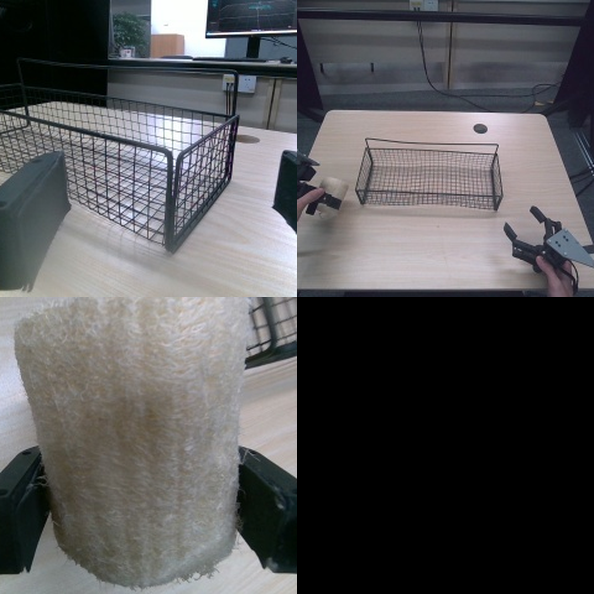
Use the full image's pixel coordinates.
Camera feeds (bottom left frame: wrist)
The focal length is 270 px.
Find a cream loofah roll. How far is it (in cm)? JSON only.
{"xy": [133, 432], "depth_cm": 5.1}
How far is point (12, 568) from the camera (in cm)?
7.0
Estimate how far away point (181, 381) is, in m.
0.048
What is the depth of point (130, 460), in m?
0.053
